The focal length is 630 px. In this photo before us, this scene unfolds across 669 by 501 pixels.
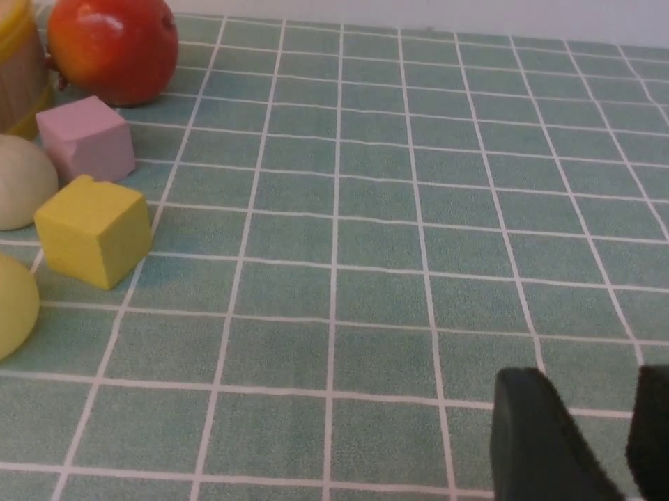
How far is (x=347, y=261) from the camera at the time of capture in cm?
32.9

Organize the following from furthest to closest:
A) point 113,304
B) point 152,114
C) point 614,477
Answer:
1. point 152,114
2. point 113,304
3. point 614,477

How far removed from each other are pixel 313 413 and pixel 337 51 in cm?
34.1

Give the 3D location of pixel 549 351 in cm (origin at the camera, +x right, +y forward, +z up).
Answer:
(10.0, 29.3, -4.7)

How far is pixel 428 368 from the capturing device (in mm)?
280

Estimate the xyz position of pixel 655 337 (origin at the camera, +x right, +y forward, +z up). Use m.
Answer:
(0.155, 0.304, -0.042)

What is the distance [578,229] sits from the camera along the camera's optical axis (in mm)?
362

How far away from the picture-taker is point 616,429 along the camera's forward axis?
263mm

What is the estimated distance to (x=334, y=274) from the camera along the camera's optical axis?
0.32 meters

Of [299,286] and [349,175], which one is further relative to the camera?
[349,175]

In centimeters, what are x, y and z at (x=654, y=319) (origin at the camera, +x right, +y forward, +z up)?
(15.8, 31.3, -3.4)

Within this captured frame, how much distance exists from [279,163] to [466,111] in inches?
5.94

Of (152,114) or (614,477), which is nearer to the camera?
(614,477)

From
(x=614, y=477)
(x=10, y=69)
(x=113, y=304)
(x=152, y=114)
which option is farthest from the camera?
(x=152, y=114)

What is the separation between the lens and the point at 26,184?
12.46 inches

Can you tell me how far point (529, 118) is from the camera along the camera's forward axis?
0.45 meters

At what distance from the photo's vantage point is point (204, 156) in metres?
0.39

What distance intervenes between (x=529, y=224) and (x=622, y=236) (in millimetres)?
52

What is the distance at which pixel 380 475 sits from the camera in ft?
0.79

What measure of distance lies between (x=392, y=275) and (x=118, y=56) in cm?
21.0

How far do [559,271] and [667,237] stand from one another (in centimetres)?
7.8

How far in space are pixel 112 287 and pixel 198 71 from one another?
226mm

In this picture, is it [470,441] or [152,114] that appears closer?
[470,441]
